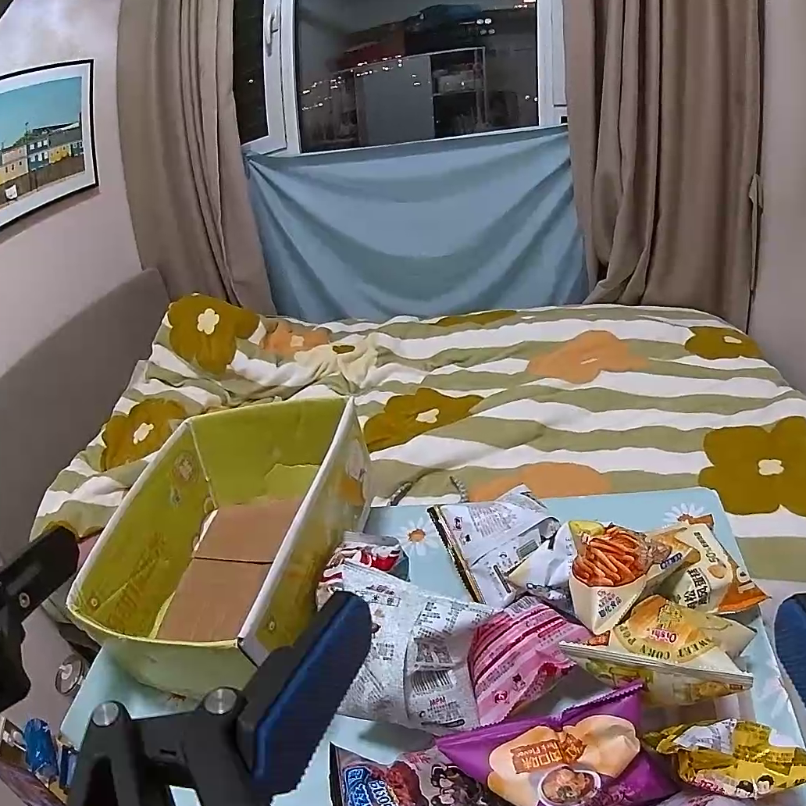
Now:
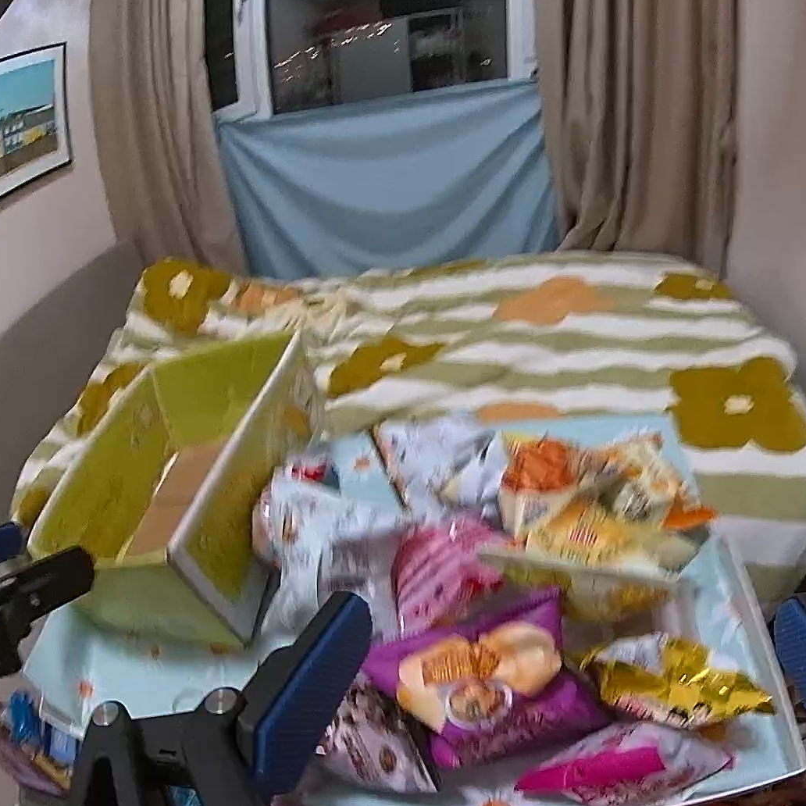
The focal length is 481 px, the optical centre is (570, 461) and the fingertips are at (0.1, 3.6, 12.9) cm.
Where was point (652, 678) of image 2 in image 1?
[724, 758]
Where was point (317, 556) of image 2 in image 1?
[402, 651]
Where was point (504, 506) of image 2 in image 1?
[576, 595]
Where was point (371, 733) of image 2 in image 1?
out of view
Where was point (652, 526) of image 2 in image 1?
[709, 608]
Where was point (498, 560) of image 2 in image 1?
[582, 654]
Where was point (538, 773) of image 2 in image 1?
out of view
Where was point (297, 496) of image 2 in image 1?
[371, 585]
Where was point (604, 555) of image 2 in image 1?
[684, 653]
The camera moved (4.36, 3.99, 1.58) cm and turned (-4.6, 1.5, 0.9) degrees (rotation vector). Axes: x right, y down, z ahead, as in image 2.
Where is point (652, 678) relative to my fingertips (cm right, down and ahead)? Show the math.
Match in image 1: (724, 758)
Lens distortion: too large to triangulate
Depth ≈ 23.7 cm
Right of the camera ≈ 4.4 cm
Down from the camera ≈ 11.7 cm
Offset = (right, down, depth) - fingertips = (4.4, 11.7, 23.7) - (0.1, 3.6, 12.9) = (4.3, 8.1, 10.8) cm
Between the fingers? no
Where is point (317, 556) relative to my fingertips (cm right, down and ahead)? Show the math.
Match in image 1: (402, 651)
Lens distortion: too large to triangulate
Depth ≈ 25.9 cm
Right of the camera ≈ -15.4 cm
Down from the camera ≈ 5.8 cm
Offset = (right, down, depth) - fingertips = (-15.4, 5.8, 25.9) - (0.1, 3.6, 12.9) = (-15.5, 2.2, 13.0) cm
Between the fingers? no
